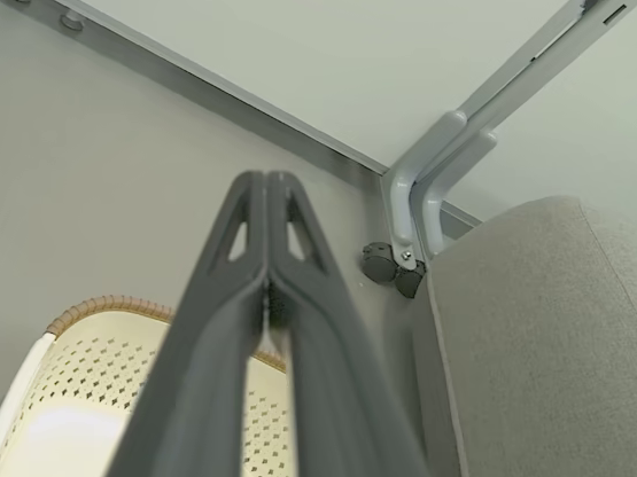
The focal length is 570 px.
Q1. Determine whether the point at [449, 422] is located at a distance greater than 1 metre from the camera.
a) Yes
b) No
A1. b

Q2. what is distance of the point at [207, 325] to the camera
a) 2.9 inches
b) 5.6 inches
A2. a

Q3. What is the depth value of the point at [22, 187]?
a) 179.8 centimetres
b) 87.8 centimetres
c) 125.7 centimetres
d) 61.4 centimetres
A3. d

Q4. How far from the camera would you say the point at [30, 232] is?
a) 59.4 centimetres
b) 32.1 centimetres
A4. a

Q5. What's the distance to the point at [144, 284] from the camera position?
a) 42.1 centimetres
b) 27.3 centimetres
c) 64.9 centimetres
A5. c

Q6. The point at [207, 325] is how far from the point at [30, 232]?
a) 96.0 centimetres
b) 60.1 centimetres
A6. b

